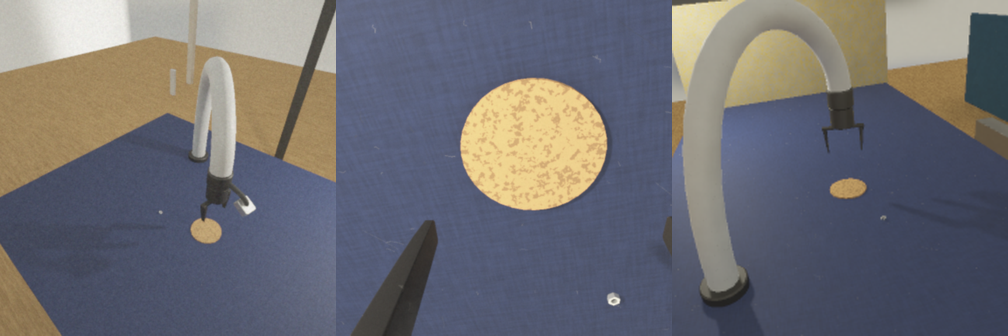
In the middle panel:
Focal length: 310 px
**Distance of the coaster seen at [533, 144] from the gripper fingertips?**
10.1 centimetres.

